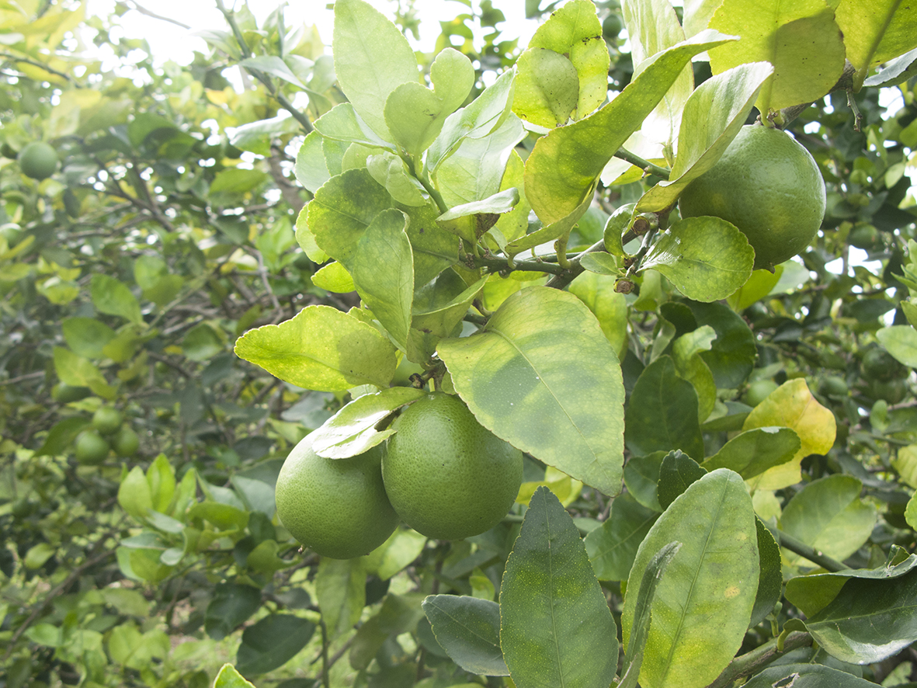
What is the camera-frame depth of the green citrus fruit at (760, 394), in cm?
130.6
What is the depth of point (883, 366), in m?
1.73
